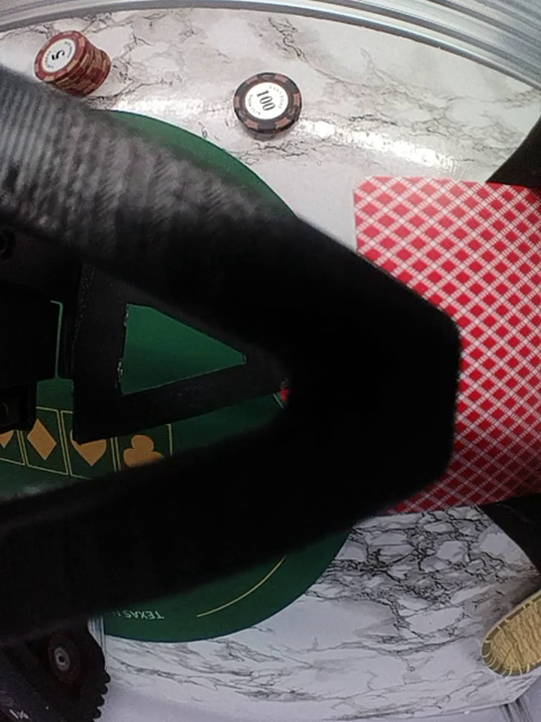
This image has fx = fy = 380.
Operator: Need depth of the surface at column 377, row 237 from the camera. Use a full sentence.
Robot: From where the picture was taken, the surface at column 377, row 237 is about 61 mm away.
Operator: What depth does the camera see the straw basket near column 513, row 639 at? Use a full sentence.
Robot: The straw basket near column 513, row 639 appears at a camera distance of 277 mm.
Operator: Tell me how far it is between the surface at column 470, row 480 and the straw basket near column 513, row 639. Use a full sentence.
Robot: The straight-line distance between the surface at column 470, row 480 and the straw basket near column 513, row 639 is 419 mm.
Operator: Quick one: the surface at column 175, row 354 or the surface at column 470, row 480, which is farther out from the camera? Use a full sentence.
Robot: Seen from the camera, of the surface at column 470, row 480 and the surface at column 175, row 354 the further one is the surface at column 175, row 354.
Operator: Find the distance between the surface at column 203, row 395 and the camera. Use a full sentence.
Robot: The camera sees the surface at column 203, row 395 at a depth of 119 mm.
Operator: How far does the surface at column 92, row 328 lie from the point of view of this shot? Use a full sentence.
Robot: From the viewpoint of this photo, the surface at column 92, row 328 is 113 mm away.
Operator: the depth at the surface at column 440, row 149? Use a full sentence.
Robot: The camera depth at the surface at column 440, row 149 is 201 mm.
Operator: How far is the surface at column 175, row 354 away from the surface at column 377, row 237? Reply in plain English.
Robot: Straight-line distance, the surface at column 175, row 354 to the surface at column 377, row 237: 192 mm.
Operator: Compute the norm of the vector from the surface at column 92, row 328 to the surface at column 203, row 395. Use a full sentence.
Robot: The surface at column 92, row 328 and the surface at column 203, row 395 sit about 42 mm from each other.
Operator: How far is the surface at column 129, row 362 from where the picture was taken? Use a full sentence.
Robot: The distance between the lens and the surface at column 129, row 362 is 236 mm.
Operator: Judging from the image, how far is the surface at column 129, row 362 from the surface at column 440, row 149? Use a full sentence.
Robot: The surface at column 440, row 149 lies at a distance from the surface at column 129, row 362 of about 243 mm.
